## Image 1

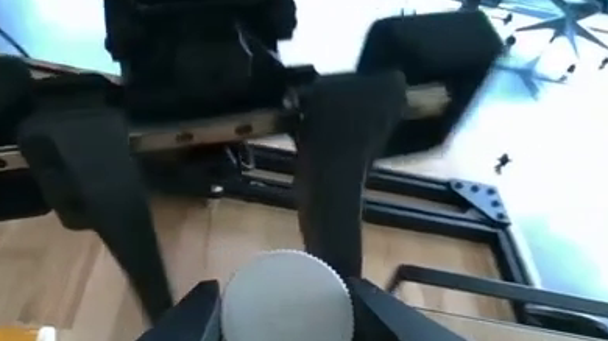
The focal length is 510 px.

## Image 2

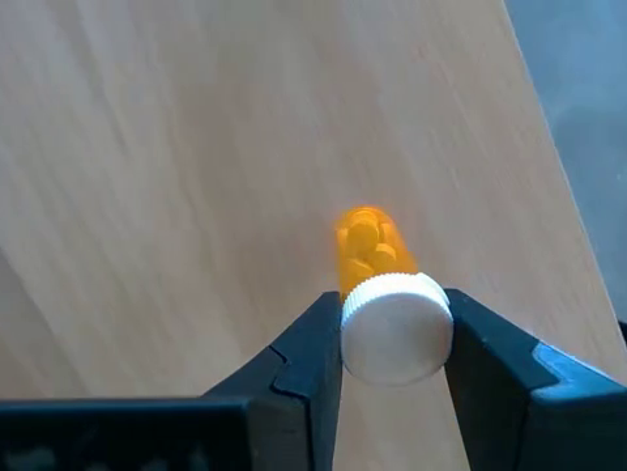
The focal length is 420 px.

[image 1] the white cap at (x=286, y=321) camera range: 9 centimetres
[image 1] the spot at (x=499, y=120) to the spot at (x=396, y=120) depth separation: 239 centimetres
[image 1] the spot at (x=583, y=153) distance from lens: 254 centimetres
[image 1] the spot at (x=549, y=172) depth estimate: 235 centimetres
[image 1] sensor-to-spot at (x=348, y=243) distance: 16 centimetres
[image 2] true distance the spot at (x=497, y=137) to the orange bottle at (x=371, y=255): 8 centimetres
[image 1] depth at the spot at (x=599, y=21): 333 centimetres
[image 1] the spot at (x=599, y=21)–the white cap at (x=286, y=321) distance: 379 centimetres
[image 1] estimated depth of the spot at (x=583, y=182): 236 centimetres
